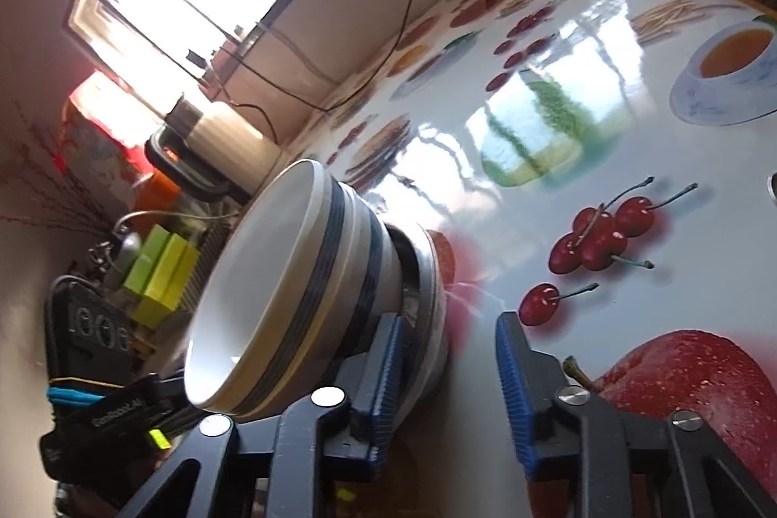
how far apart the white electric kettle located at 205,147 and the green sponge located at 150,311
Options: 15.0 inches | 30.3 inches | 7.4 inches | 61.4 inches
15.0 inches
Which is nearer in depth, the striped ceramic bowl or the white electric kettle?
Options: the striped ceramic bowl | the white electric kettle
the striped ceramic bowl
